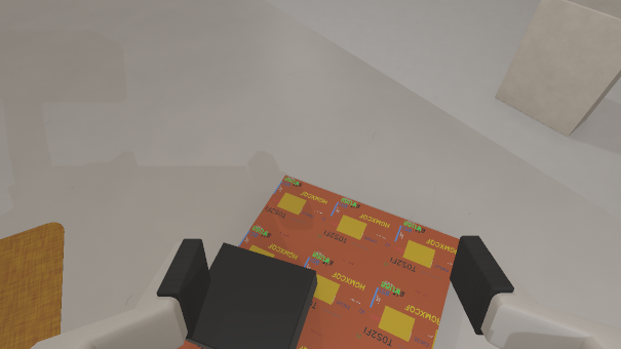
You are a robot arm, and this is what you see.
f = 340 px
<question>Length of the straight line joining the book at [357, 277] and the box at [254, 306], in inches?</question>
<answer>approx 2.9 inches</answer>
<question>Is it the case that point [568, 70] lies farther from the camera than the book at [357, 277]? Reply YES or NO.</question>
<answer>YES.</answer>
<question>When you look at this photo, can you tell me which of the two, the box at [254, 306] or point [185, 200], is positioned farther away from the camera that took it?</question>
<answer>My answer is point [185, 200].</answer>
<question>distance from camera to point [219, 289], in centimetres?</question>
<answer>It's roughly 20.4 centimetres from the lens.</answer>
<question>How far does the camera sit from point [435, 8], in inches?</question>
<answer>Its depth is about 90.1 inches.</answer>
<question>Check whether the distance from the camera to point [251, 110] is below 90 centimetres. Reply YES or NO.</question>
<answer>YES.</answer>
